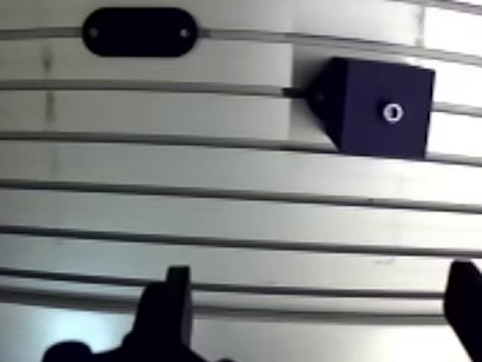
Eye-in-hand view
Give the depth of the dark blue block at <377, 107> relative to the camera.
0.404 m

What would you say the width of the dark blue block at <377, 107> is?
0.076 m

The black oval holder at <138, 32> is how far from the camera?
0.443 m

